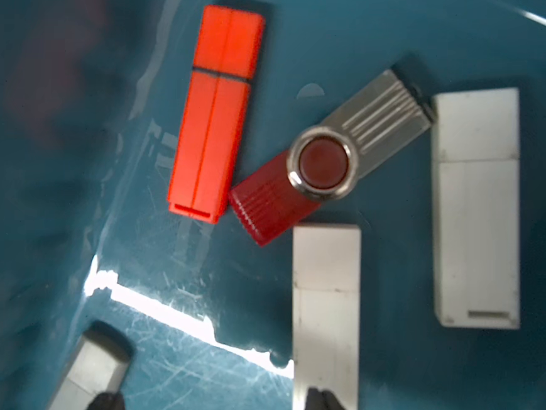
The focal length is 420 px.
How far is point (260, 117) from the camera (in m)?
0.12
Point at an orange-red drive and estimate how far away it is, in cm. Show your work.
Position in the image: (232, 29)
Edges: (184, 107), (243, 120)
Apparent size = √((243 - 184)² + (120 - 107)²) = 60 px
Real size ≈ 1.7 cm
Distance from the camera = focal length × real size / apparent size = 420 × 1.7 / 60 = 11.9 cm
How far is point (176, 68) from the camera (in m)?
0.12
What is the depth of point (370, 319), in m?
0.12
